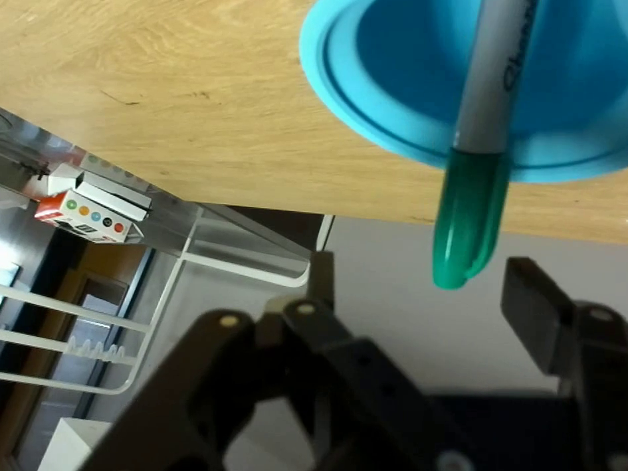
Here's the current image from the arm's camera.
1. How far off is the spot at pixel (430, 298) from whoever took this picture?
Looks like 35.8 inches.
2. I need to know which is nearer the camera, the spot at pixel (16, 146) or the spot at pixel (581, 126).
The spot at pixel (581, 126) is closer.
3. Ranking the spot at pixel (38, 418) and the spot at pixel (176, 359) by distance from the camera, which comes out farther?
That would be the spot at pixel (38, 418).
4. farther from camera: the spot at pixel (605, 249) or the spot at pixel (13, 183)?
That would be the spot at pixel (13, 183).
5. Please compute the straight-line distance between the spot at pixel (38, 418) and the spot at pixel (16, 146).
They're about 60.2 inches apart.
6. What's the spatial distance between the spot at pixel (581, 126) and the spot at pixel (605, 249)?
About 27.4 inches.
